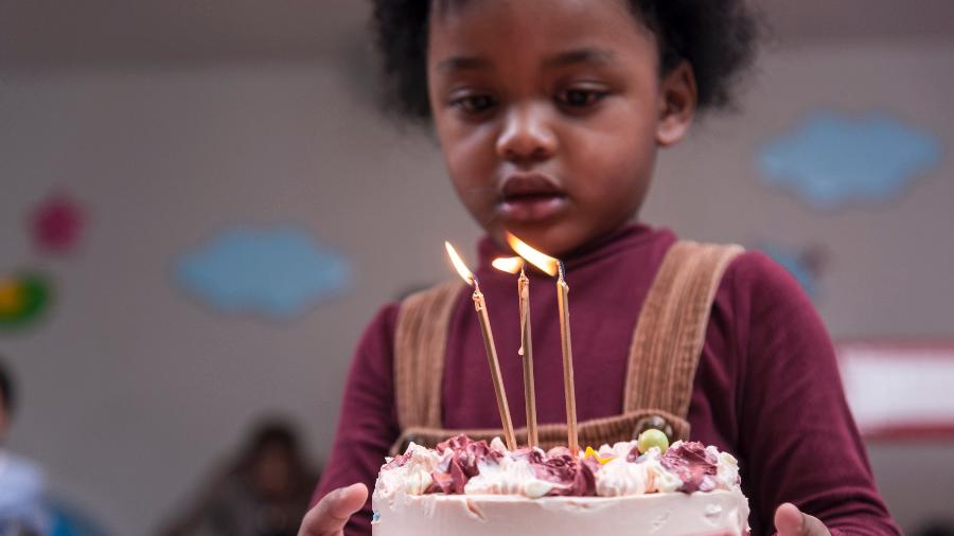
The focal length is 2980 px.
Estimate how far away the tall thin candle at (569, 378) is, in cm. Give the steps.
Edge pixels: (513, 234), (577, 453)
Real size ≈ 10.4 cm
Apparent size = sqrt((577 - 513)^2 + (453 - 234)^2) = 228 px
Distance = focal length * real size / apparent size = 2980 * 10.4 / 228 = 135.9 cm
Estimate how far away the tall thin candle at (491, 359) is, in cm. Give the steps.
Edge pixels: (453, 246), (516, 449)
Real size ≈ 9.7 cm
Apparent size = sqrt((516 - 453)^2 + (449 - 246)^2) = 213 px
Distance = focal length * real size / apparent size = 2980 * 9.7 / 213 = 135.7 cm
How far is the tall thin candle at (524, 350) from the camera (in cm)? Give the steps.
Edge pixels: (501, 257), (538, 445)
Real size ≈ 8.7 cm
Apparent size = sqrt((538 - 501)^2 + (445 - 257)^2) = 192 px
Distance = focal length * real size / apparent size = 2980 * 8.7 / 192 = 135.0 cm
